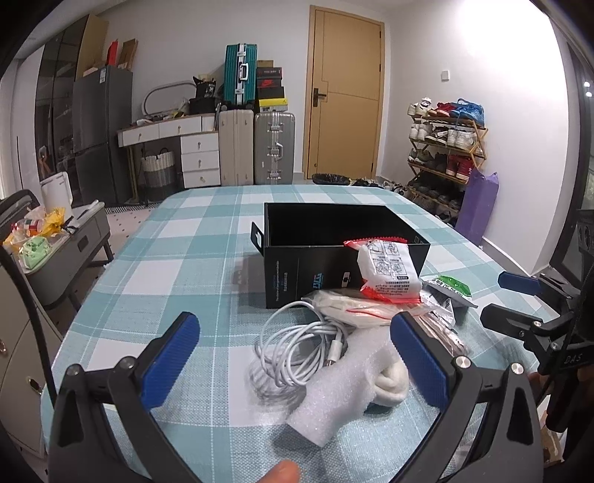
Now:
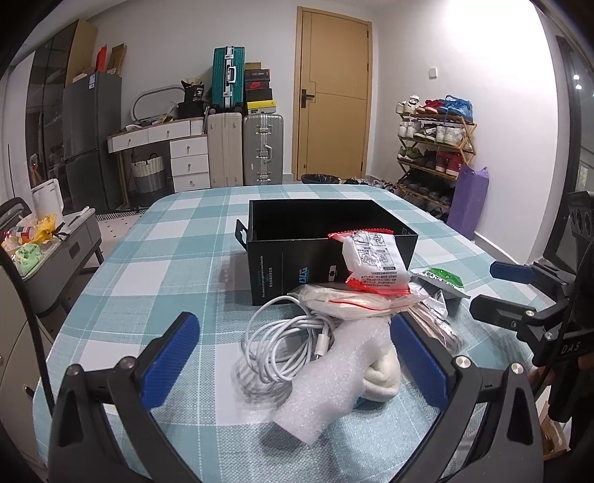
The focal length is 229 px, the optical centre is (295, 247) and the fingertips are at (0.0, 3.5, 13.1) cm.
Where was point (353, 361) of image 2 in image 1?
[366, 368]
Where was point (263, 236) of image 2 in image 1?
[279, 241]
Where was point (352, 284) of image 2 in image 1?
[366, 293]
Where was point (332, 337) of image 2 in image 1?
[345, 343]
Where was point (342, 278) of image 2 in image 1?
[355, 285]
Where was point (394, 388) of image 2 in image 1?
[402, 394]
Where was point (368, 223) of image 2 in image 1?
[381, 230]
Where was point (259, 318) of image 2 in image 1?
[272, 322]
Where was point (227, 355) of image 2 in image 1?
[241, 357]
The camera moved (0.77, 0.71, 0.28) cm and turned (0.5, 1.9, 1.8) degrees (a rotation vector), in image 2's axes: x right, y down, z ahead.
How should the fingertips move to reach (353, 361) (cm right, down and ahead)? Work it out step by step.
Match in image 1: (366, 368)
Lens distortion: too large to triangulate
Estimated depth ≈ 12.1 cm
Right of the camera ≈ 3.5 cm
Down from the camera ≈ 6.8 cm
Offset = (right, down, depth) − fingertips = (3.5, 6.8, 12.1) − (0.0, 3.5, 13.1) = (3.5, 3.3, -1.0) cm
Is that point where the fingertips would close? no
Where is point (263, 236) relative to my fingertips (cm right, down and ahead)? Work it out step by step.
Match in image 1: (279, 241)
Lens distortion: small
Corrected for the turn = (279, 241) rotated by (-0.5, -1.9, -1.8) degrees = (271, 244)
Disparity in x = 271 − 263 = 8 px, too small to triangulate
Estimated depth ≈ 31.1 cm
Right of the camera ≈ -4.5 cm
Down from the camera ≈ -1.5 cm
Offset = (right, down, depth) − fingertips = (-4.5, -1.5, 31.1) − (0.0, 3.5, 13.1) = (-4.5, -5.0, 18.0) cm
Is that point where the fingertips would close? no
